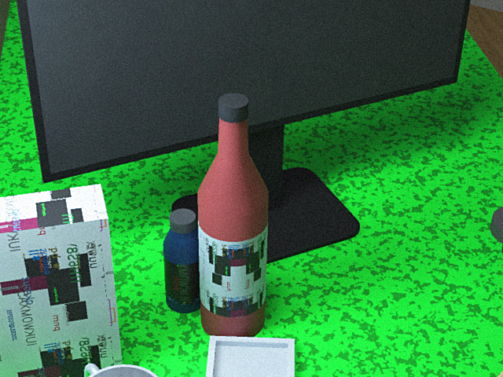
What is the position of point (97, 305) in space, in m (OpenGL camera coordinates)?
(-0.160, -0.122, -0.965)

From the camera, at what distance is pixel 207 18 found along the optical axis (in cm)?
104.0

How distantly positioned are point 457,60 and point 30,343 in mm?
669

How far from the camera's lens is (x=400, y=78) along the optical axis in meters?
1.220

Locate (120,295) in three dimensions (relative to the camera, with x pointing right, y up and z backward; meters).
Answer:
(-0.160, -0.131, -1.133)

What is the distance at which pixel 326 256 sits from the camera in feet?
3.933

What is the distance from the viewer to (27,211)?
0.908 metres

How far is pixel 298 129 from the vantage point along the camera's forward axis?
144.4cm

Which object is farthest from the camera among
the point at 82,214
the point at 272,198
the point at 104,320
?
the point at 272,198

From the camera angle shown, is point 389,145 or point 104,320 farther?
point 389,145

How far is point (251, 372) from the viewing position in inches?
40.57

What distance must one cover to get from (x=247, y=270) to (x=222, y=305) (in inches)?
2.27

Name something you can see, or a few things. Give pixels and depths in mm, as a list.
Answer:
- monitor (209, 49): 1064 mm

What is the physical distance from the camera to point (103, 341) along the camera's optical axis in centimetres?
99.6

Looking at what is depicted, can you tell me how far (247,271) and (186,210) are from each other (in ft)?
0.356

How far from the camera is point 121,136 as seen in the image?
1076 mm

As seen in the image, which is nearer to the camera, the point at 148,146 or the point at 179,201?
the point at 148,146

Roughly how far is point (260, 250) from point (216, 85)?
0.214m
